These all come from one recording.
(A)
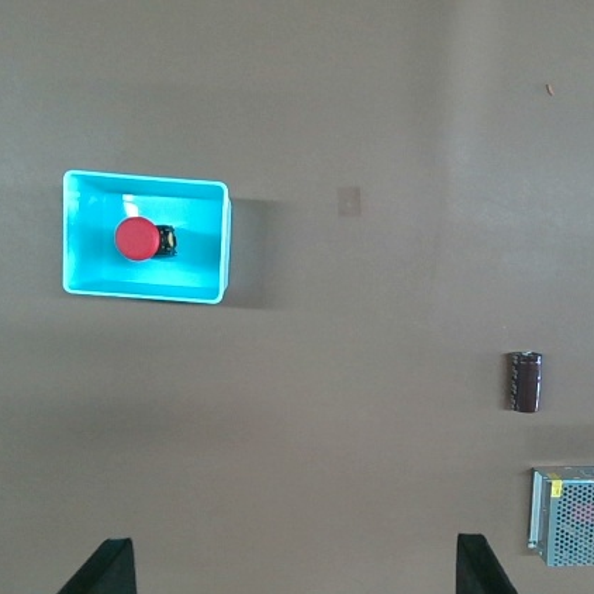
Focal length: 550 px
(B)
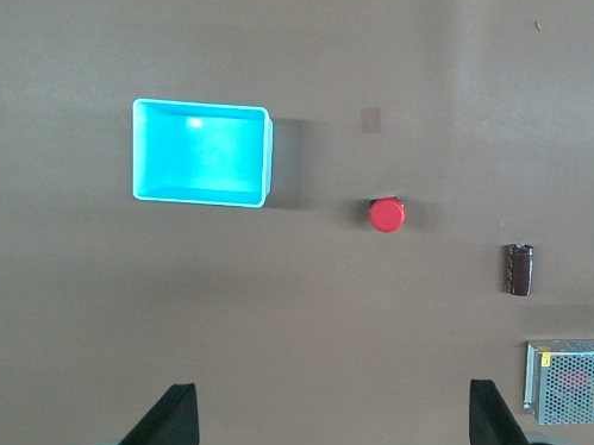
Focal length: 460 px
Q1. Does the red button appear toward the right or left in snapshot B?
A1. right

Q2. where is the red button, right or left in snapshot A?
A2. left

